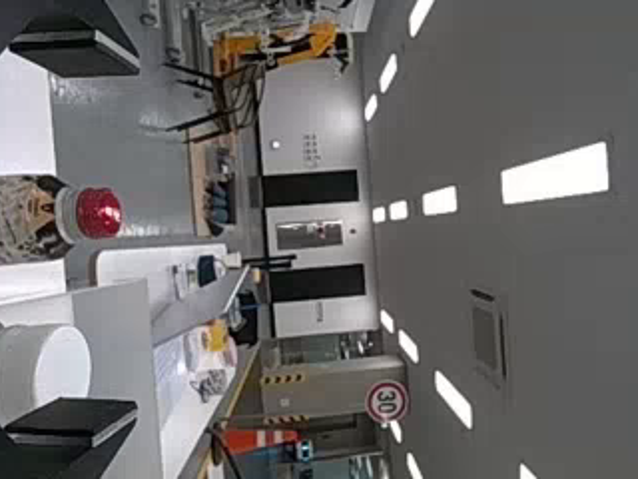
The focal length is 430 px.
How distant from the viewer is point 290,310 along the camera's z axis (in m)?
7.776

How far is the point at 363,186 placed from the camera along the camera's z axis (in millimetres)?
8041

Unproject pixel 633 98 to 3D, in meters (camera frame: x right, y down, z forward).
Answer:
(1.456, -0.654, 1.883)

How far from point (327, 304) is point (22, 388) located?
25.590 ft

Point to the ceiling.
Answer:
(573,300)

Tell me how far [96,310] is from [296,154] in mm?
7723

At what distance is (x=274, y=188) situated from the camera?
7871 millimetres

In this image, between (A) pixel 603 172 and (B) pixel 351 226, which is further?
(B) pixel 351 226

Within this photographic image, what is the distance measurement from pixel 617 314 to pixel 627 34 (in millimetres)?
1349

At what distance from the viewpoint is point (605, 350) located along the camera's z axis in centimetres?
217.3

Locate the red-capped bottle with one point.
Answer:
[22,218]

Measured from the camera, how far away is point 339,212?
26.232 feet

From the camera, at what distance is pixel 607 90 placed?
6.693 feet

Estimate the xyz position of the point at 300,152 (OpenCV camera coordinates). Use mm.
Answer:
(-338, -1610, 8043)

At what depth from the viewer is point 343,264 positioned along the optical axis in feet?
26.394

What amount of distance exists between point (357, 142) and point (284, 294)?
3154mm

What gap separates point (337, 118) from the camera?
8.183 metres

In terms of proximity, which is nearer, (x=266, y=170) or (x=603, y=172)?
(x=603, y=172)

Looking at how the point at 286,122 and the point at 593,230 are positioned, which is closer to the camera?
the point at 593,230
